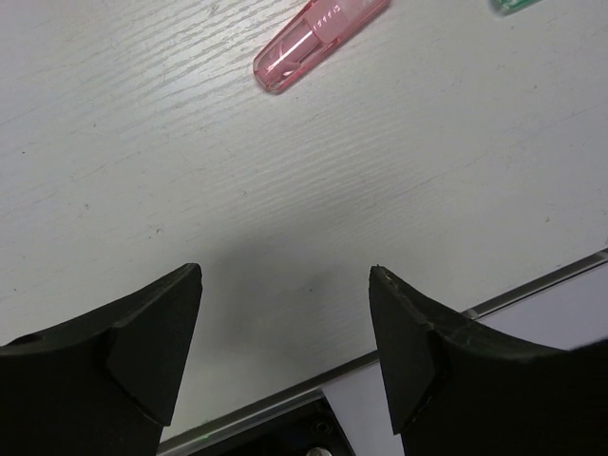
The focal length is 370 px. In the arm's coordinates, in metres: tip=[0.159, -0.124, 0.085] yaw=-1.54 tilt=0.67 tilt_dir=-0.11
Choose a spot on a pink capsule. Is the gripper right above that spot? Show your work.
Pink capsule: at (319, 42)
Where the gripper would land: (274, 230)
Gap right in the image ≈ 0.023 m
Gap up in the image ≈ 0.102 m
Image right, in the arm's axes = (cos(yaw), sin(yaw)) = (cos(-1.54), sin(-1.54)) = (0.031, -1.000)
Image up, in the arm's axes = (-sin(yaw), cos(yaw)) = (1.000, 0.031)
Move = gap right × image right + gap up × image up = 0.023 × (0.031, -1.000) + 0.102 × (1.000, 0.031) = (0.103, -0.020) m
New position = tip + move = (0.159, -0.124) + (0.103, -0.020) = (0.262, -0.144) m
Length of the move = √(0.103² + (-0.020)²) = 0.105 m
Lined up (within 0.02 m)? 0.105 ≥ 0.02, so no
